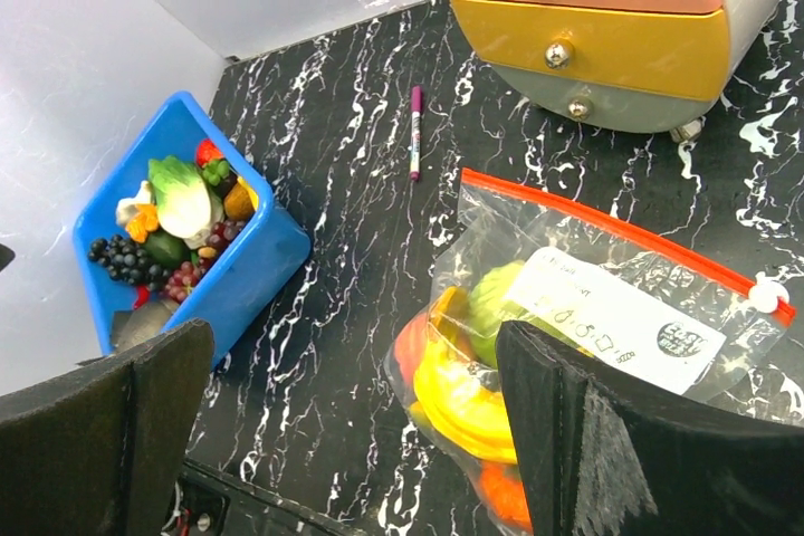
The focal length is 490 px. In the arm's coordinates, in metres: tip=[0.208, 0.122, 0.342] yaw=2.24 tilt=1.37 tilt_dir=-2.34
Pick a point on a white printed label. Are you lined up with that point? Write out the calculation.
White printed label: at (641, 335)
Going straight down, the gripper lands at: (585, 435)
Gap right in the image ≈ 0.065 m
Gap up in the image ≈ 0.044 m
Image right, in the arm's axes = (cos(yaw), sin(yaw)) = (cos(2.24), sin(2.24)) = (-0.620, 0.784)
Image up, in the arm's axes = (-sin(yaw), cos(yaw)) = (-0.784, -0.620)
Move = gap right × image right + gap up × image up = 0.065 × (-0.620, 0.784) + 0.044 × (-0.784, -0.620) = (-0.075, 0.024) m
Target = tip + move = (0.208, 0.122) + (-0.075, 0.024) = (0.133, 0.146) m
Distance to move = √((-0.075)² + 0.024²) = 0.079 m
Lined up (within 0.02 m)? 0.079 ≥ 0.02, so no
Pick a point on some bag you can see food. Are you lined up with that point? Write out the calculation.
Bag you can see food: at (548, 265)
Going straight down, the gripper lands at: (585, 435)
Gap right in the image ≈ 0.017 m (as if seen from straight overhead; perspective puts the point's pixel left of the landing spot)
Gap up in the image ≈ 0.107 m
Image right, in the arm's axes = (cos(yaw), sin(yaw)) = (cos(2.24), sin(2.24)) = (-0.620, 0.784)
Image up, in the arm's axes = (-sin(yaw), cos(yaw)) = (-0.784, -0.620)
Move = gap right × image right + gap up × image up = 0.017 × (-0.620, 0.784) + 0.107 × (-0.784, -0.620) = (-0.094, -0.053) m
Target = tip + move = (0.208, 0.122) + (-0.094, -0.053) = (0.114, 0.069) m
Distance to move = √((-0.094)² + (-0.053)²) = 0.108 m
Lined up (within 0.02 m)? 0.108 ≥ 0.02, so no
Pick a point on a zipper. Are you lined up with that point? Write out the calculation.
Zipper: at (476, 179)
Going straight down, the gripper lands at: (585, 435)
Gap right in the image ≈ -0.031 m
Gap up in the image ≈ 0.208 m
Image right, in the arm's axes = (cos(yaw), sin(yaw)) = (cos(2.24), sin(2.24)) = (-0.620, 0.784)
Image up, in the arm's axes = (-sin(yaw), cos(yaw)) = (-0.784, -0.620)
Move = gap right × image right + gap up × image up = -0.031 × (-0.620, 0.784) + 0.208 × (-0.784, -0.620) = (-0.144, -0.153) m
Target = tip + move = (0.208, 0.122) + (-0.144, -0.153) = (0.064, -0.031) m
Distance to move = √((-0.144)² + (-0.153)²) = 0.210 m
Lined up (within 0.02 m)? 0.210 ≥ 0.02, so no
